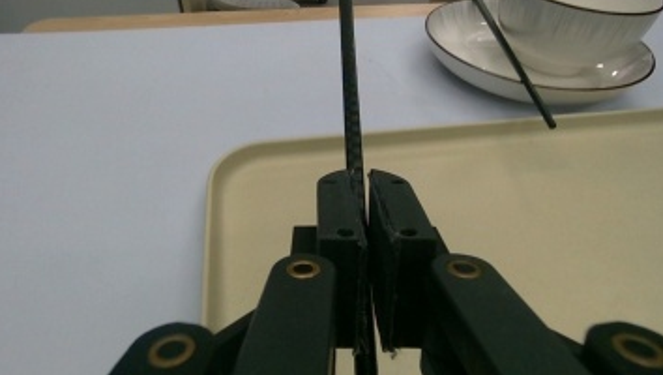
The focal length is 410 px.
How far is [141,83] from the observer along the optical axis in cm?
32.4

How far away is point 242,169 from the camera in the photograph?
0.808 feet

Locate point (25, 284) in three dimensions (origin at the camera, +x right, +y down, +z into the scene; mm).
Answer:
(-145, 46, 187)

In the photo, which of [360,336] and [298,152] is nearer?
[360,336]

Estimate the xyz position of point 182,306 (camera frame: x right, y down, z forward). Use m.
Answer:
(-0.068, 0.054, 0.184)

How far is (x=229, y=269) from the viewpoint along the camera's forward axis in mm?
197

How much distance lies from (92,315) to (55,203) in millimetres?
84

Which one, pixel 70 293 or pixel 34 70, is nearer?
pixel 70 293

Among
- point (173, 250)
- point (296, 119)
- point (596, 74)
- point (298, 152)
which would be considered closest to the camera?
point (173, 250)

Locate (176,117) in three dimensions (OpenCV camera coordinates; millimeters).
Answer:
(-112, -51, 291)

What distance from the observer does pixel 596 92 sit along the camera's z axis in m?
0.28

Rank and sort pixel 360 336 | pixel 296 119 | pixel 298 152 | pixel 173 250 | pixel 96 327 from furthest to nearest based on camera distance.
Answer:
pixel 296 119 > pixel 298 152 > pixel 173 250 > pixel 96 327 > pixel 360 336

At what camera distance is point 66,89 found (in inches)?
12.32

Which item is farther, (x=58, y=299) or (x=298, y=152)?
(x=298, y=152)

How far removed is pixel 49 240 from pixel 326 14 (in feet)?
1.32

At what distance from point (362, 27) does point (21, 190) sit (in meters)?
0.33

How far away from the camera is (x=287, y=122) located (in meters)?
0.29

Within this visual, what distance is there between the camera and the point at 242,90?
32.0 centimetres

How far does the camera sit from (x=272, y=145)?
252 mm

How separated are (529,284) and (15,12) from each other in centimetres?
154.4

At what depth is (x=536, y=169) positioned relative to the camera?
10.23 inches

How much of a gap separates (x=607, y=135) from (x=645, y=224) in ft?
0.28

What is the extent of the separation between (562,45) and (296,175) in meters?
0.22
